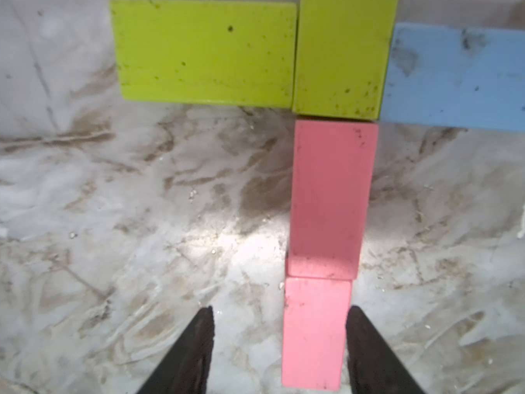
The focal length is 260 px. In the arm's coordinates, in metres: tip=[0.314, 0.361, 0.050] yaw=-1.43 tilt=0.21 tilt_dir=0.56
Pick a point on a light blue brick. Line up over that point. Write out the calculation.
Light blue brick: pixel (486, 78)
Going straight down, the gripper lands at: (286, 289)
Gap right in the image ≈ 0.064 m
Gap up in the image ≈ 0.079 m
Image right, in the arm's axes = (cos(yaw), sin(yaw)) = (cos(-1.43), sin(-1.43)) = (0.140, -0.990)
Image up, in the arm's axes = (-sin(yaw), cos(yaw)) = (0.990, 0.140)
Move = gap right · image right + gap up · image up = 0.064 · (0.140, -0.990) + 0.079 · (0.990, 0.140) = (0.087, -0.052) m
Target = tip + move = (0.314, 0.361) + (0.087, -0.052) = (0.401, 0.309) m
Distance to move = √(0.087² + (-0.052)²) = 0.101 m
Lined up before moving (within 0.02 m)? 0.101 ≥ 0.02, so no
